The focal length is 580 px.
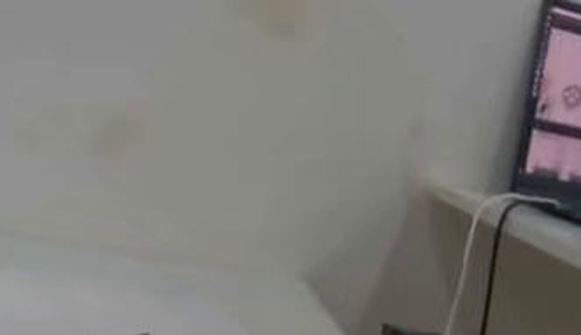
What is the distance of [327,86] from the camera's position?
2.381 feet

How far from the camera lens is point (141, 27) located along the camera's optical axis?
0.66 m

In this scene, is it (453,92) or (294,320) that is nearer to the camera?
(294,320)

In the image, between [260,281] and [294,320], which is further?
[260,281]

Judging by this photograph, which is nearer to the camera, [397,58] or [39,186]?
[39,186]

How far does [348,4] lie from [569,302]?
52.0 centimetres

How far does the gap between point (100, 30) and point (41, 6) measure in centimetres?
6.8

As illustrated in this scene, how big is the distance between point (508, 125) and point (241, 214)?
1.238 feet

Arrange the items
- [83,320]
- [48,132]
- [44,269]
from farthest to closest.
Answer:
[48,132], [44,269], [83,320]

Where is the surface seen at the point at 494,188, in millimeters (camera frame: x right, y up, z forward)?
(274, -30, 808)

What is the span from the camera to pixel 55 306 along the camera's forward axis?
475 mm

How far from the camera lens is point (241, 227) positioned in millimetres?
724

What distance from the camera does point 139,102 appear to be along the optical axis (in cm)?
66.7

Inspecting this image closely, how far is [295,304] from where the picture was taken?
2.127 ft

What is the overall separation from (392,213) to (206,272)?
0.855ft

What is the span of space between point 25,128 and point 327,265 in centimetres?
40.9

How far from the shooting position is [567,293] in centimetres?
83.4

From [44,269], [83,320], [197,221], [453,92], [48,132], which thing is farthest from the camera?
[453,92]

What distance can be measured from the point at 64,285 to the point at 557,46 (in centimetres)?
67.2

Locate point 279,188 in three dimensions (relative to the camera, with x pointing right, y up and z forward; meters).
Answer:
(-0.015, -0.027, 0.729)

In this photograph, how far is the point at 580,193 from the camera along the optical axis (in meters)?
0.79

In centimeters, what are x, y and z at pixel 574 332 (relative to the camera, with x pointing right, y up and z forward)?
(40.7, -23.9, 84.9)

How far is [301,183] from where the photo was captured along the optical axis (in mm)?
736
